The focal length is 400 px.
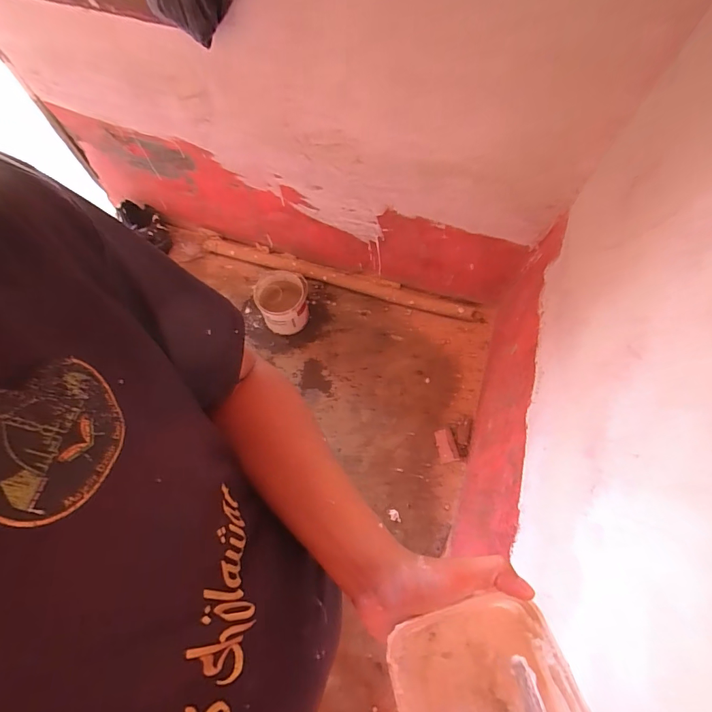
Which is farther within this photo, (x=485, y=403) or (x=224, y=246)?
(x=224, y=246)

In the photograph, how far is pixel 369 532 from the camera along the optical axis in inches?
13.32

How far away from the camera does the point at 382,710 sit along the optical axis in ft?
3.889

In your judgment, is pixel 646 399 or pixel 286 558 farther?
pixel 646 399

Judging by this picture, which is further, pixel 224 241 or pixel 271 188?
pixel 224 241

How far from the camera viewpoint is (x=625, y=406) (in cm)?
58.2

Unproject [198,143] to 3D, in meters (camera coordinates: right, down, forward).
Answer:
(-0.516, -0.696, 1.320)

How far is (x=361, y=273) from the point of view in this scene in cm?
168.7

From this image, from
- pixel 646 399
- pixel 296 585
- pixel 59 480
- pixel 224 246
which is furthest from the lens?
pixel 224 246

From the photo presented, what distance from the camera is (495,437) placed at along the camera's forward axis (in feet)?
3.793

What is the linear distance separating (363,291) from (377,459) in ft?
2.238

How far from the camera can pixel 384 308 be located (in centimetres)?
166.3

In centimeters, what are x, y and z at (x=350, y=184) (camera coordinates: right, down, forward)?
(-1.8, -54.7, 128.3)

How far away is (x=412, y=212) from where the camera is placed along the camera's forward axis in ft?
4.336

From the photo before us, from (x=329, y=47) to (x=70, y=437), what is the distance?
39.23 inches

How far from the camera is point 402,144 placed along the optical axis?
1093mm

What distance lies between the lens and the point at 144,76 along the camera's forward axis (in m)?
1.142

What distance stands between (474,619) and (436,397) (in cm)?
123.1

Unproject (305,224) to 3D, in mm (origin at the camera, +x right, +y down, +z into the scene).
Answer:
(-194, -503, 1540)

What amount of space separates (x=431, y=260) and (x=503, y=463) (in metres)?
0.793

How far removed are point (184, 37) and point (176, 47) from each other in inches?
2.25

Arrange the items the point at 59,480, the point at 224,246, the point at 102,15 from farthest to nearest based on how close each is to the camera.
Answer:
1. the point at 224,246
2. the point at 102,15
3. the point at 59,480

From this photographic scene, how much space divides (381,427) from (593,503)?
0.941m
